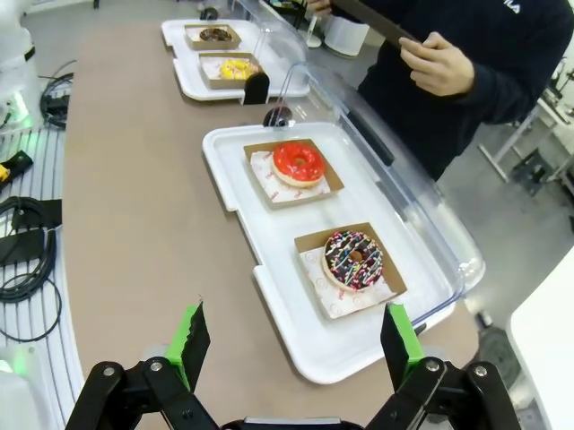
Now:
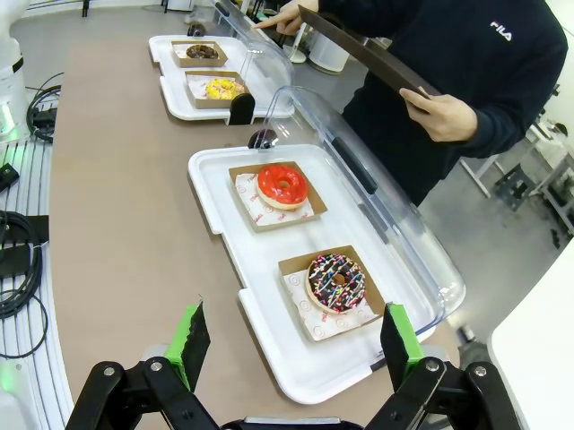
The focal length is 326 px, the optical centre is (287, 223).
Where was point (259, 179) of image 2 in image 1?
[275, 157]
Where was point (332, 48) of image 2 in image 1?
[347, 32]
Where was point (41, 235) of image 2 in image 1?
[55, 218]
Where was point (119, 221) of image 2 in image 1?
[133, 200]
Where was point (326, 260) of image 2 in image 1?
[343, 236]
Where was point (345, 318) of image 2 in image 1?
[362, 296]
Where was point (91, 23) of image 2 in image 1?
[103, 13]
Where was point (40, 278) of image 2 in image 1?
[54, 261]
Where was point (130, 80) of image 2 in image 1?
[143, 63]
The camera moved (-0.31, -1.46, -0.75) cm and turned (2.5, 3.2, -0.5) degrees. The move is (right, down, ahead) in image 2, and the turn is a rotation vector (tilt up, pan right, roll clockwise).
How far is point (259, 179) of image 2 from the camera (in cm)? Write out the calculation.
Same point in image 1: (275, 157)
Lens distortion: small
With the camera's turn undone = (275, 157) rotated by (-2.5, -3.2, 0.5) degrees = (257, 171)
Parallax in y = 171 - 179 = -8 px, too small to triangulate
Depth by eye ≈ 56.4 cm
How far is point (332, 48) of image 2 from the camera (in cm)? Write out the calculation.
Same point in image 1: (347, 32)
Lens distortion: too large to triangulate
Depth by eye ≈ 316.6 cm
